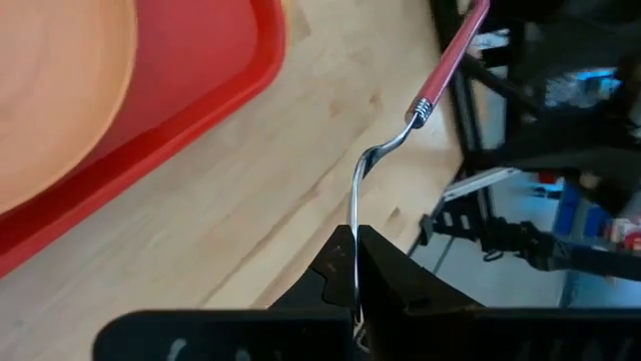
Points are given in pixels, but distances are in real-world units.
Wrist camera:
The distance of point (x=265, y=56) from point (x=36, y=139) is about 7.4in.
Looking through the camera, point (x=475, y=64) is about 22.2in away.
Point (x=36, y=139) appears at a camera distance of 7.3in.
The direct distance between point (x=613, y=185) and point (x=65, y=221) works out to 13.3in.
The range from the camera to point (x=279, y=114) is 13.2in.
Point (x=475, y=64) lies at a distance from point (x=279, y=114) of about 16.1in.
